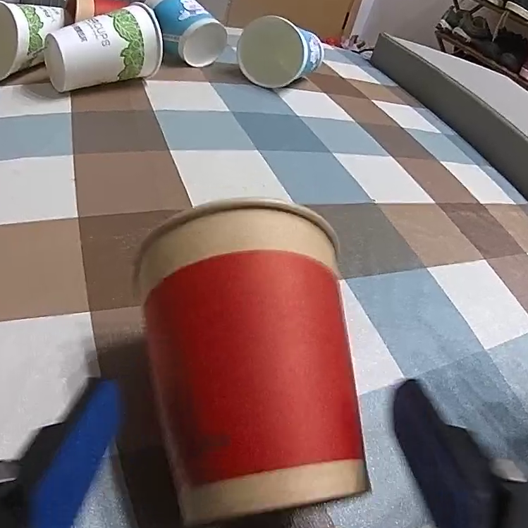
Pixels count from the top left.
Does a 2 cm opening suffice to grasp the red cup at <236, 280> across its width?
No.
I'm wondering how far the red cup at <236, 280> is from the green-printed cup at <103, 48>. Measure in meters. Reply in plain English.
The straight-line distance between the green-printed cup at <103, 48> and the red cup at <236, 280> is 0.266 m.
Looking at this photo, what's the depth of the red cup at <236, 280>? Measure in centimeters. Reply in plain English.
From the lens, the red cup at <236, 280> is about 10.8 cm away.
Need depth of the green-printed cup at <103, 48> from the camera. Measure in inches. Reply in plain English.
Measured from the camera, the green-printed cup at <103, 48> is 11.0 in away.
